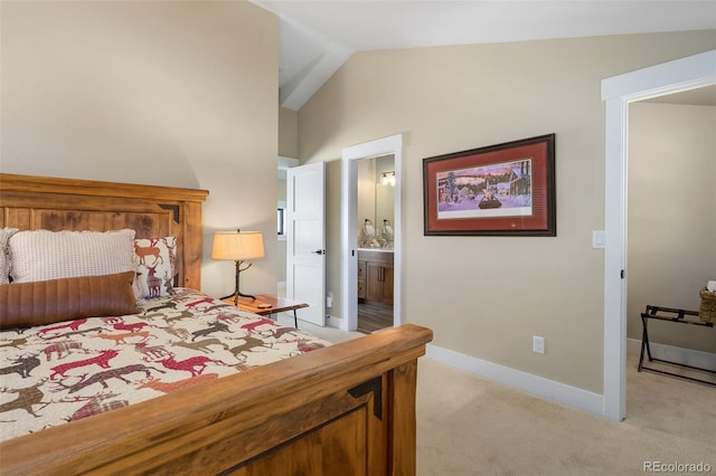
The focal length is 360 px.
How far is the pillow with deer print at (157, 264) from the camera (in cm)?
219.7
